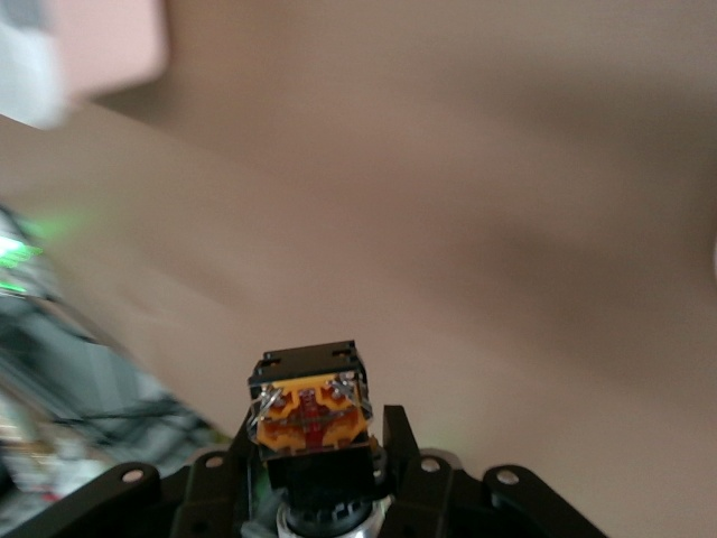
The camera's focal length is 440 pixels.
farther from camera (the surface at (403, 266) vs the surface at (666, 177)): the surface at (403, 266)
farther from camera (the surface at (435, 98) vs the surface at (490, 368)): the surface at (490, 368)
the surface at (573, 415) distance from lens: 44 cm
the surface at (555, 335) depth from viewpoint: 41 cm
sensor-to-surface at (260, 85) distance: 44 cm
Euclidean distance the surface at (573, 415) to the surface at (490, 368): 9 cm
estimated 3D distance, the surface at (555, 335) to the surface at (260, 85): 38 cm
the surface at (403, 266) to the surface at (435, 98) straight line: 17 cm
